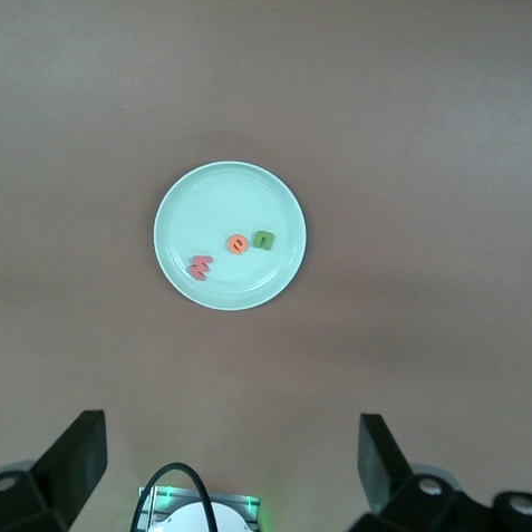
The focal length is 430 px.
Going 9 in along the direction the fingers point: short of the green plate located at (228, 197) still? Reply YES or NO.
YES
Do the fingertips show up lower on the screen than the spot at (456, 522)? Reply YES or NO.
NO
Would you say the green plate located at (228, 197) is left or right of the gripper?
Left!
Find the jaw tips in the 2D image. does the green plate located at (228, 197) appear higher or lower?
Higher
